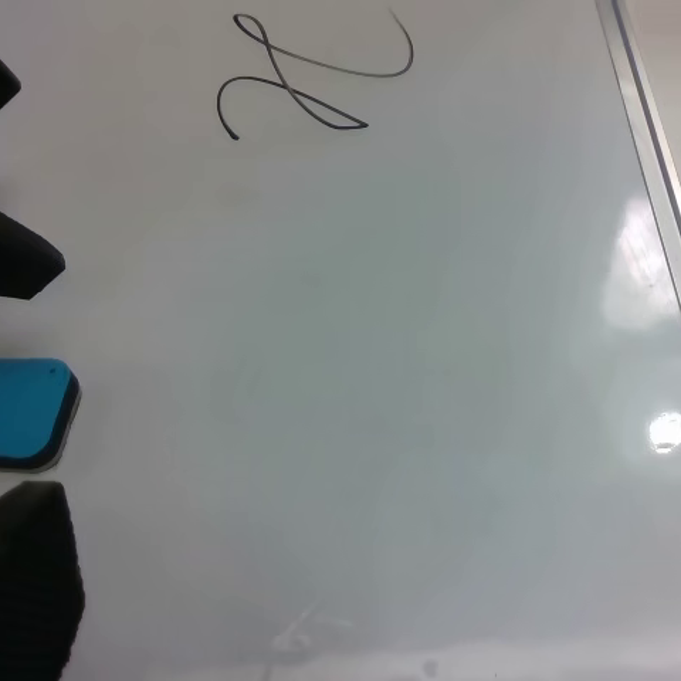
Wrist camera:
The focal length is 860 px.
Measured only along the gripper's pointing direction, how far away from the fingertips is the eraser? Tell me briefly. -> Looks like 27.4 centimeters.
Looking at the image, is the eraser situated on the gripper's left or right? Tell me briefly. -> Left for the eraser.
